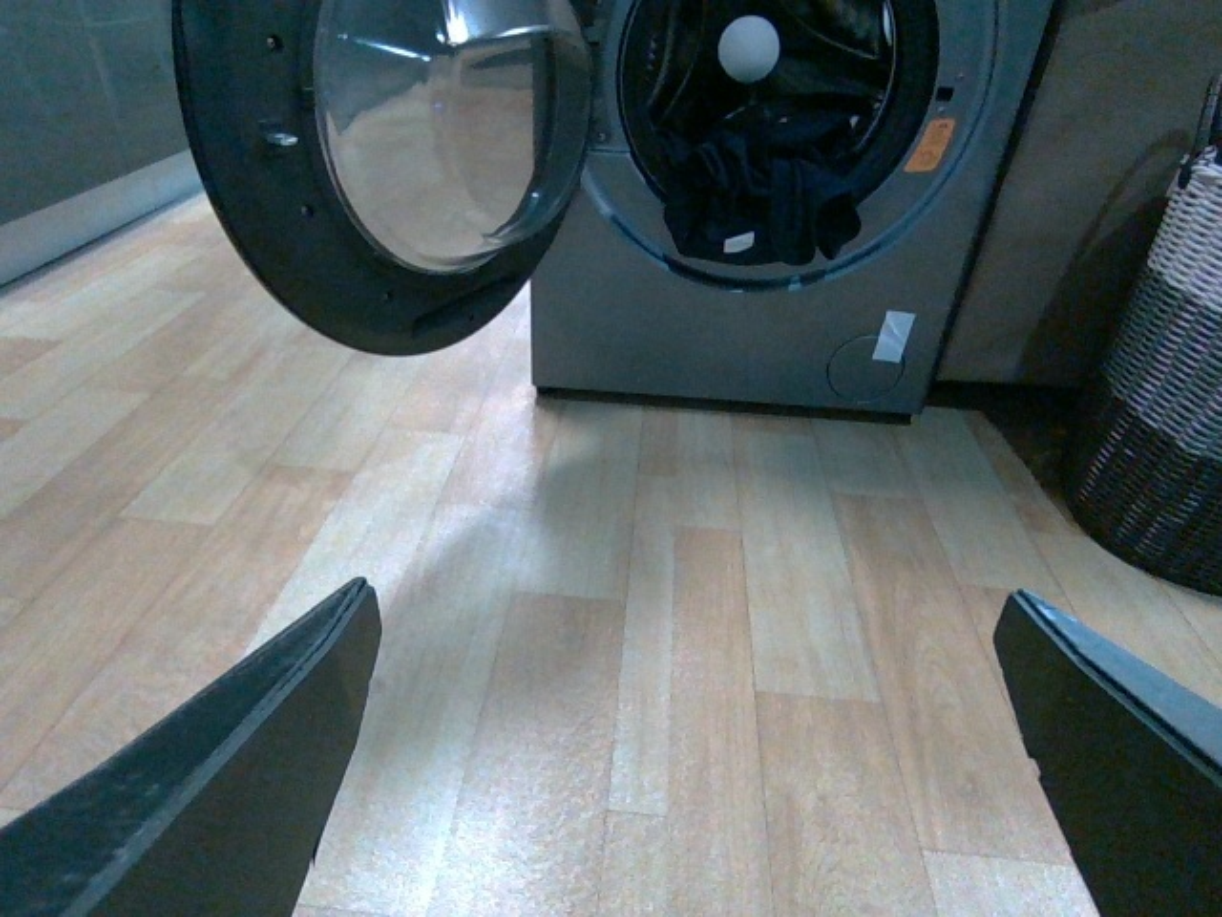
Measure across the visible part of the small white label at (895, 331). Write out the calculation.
True span ~ 7.6 cm
Opposite edges: (885, 361), (902, 312)
Apparent span = sqrt((902 - 885)**2 + (361 - 312)**2) = 52 px
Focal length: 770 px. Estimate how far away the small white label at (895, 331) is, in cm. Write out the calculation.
Distance = focal length * true span / apparent span = 770 * 7.6 / 52 = 112.5 cm
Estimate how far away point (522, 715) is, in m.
0.725
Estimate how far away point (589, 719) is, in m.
0.724
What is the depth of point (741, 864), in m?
0.608
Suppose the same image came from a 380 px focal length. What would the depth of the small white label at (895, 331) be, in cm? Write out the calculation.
Distance = focal length * true span / apparent span = 380 * 7.6 / 52 = 55.5 cm
